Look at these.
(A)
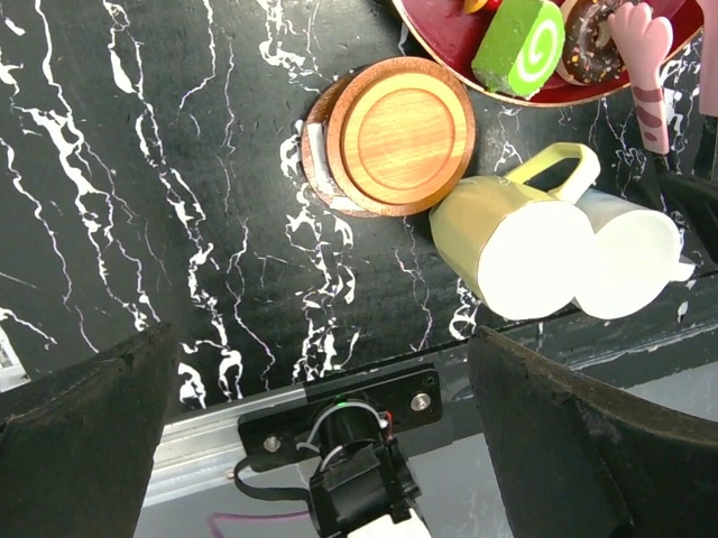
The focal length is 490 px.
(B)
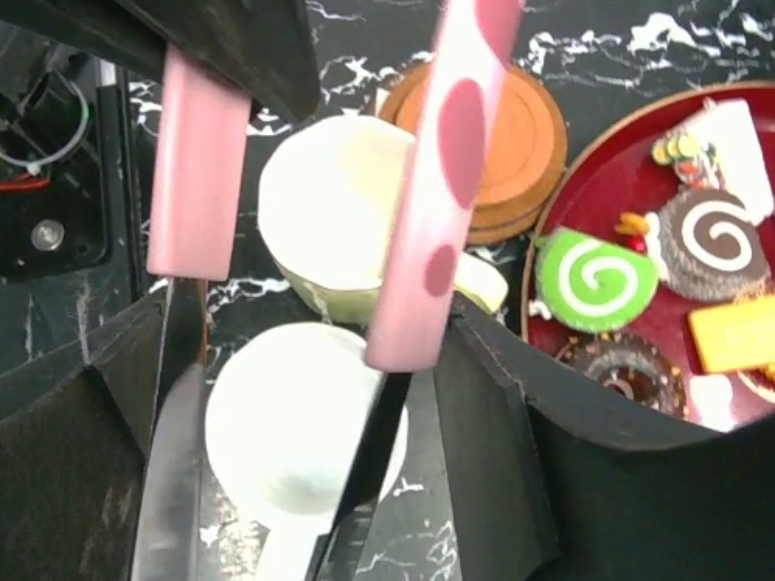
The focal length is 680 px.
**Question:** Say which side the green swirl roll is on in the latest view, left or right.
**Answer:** right

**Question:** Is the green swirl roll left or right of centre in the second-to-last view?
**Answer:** right

